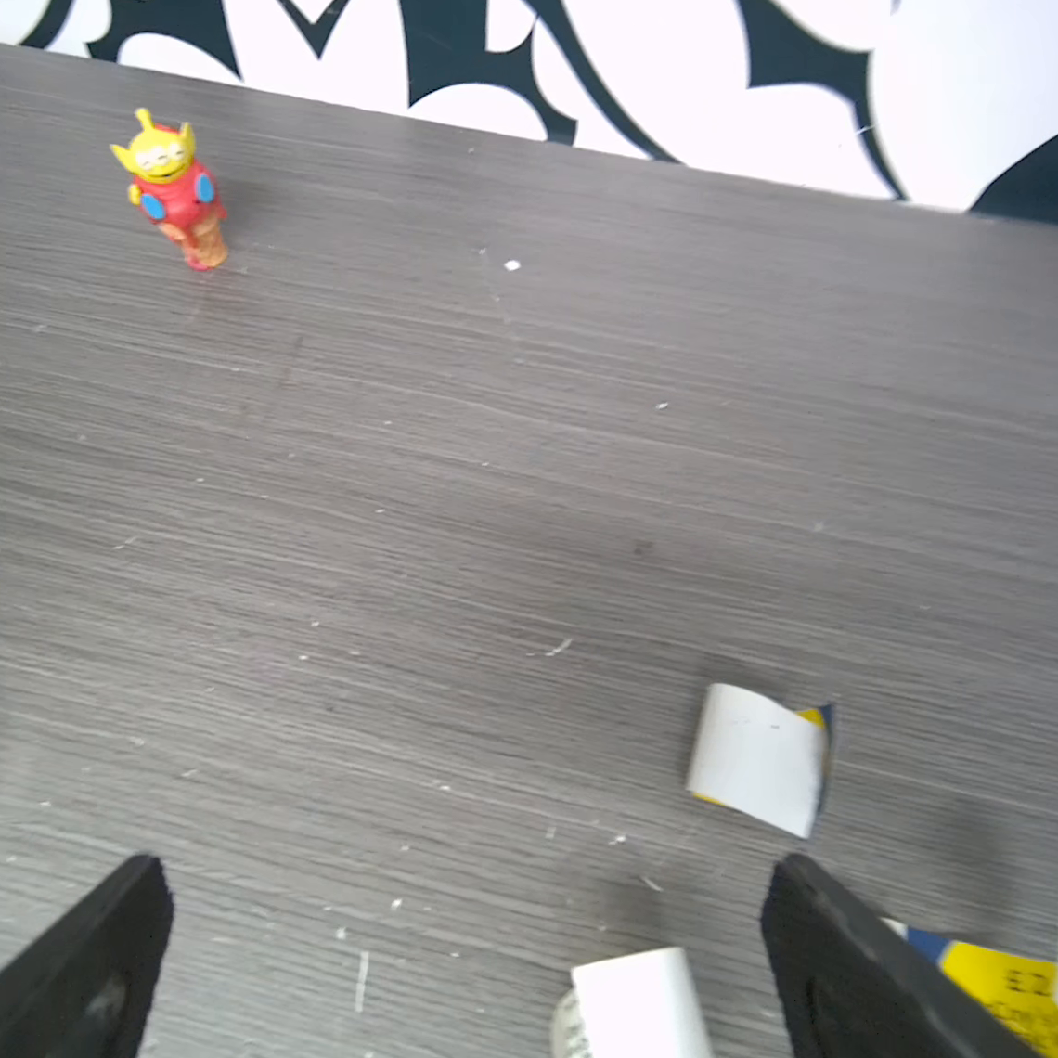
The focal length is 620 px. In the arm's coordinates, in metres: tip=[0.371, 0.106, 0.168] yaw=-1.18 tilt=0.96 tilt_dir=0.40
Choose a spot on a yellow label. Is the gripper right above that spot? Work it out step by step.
Yellow label: pixel (1003, 980)
Going straight down, the gripper lands at: (489, 885)
Offset right in the image ≈ 0.174 m
Offset up in the image ≈ -0.025 m
Image right, in the arm's axes = (cos(yaw), sin(yaw)) = (cos(-1.18), sin(-1.18)) = (0.381, -0.925)
Image up, in the arm's axes = (-sin(yaw), cos(yaw)) = (0.925, 0.381)
Move = offset right × image right + offset up × image up = 0.174 × (0.381, -0.925) + (-0.025) × (0.925, 0.381) = (0.043, -0.170) m
Goal = tip + move = (0.371, 0.106) + (0.043, -0.170) = (0.414, -0.064) m
Length of the move = √(0.043² + (-0.170)²) = 0.175 m
Lined up (within 0.02 m)? 0.175 ≥ 0.02, so no
